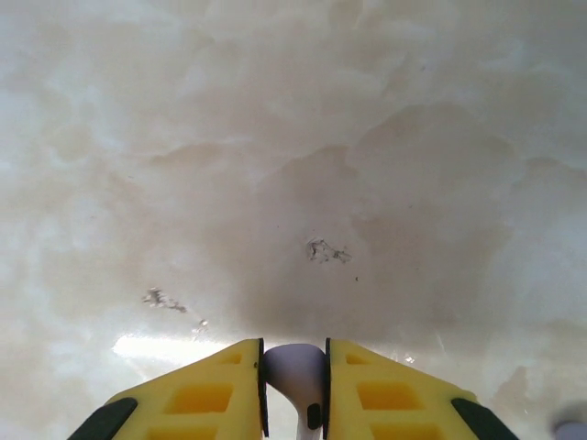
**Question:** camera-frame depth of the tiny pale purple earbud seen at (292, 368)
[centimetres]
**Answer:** 8.8 cm.

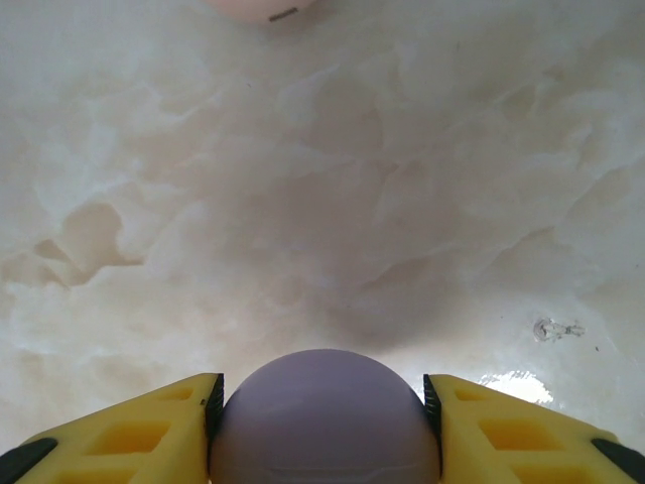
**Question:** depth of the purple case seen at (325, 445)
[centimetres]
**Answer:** 7.5 cm.

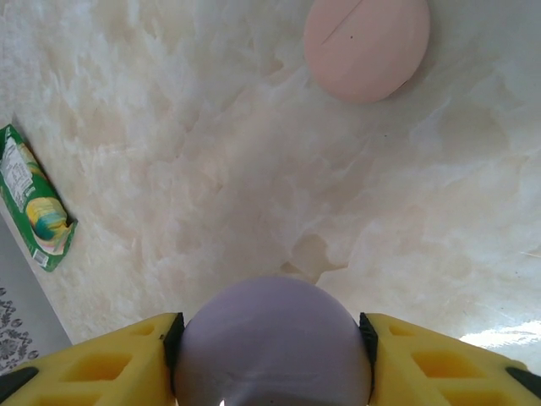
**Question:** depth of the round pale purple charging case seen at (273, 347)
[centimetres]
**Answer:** 7.6 cm.

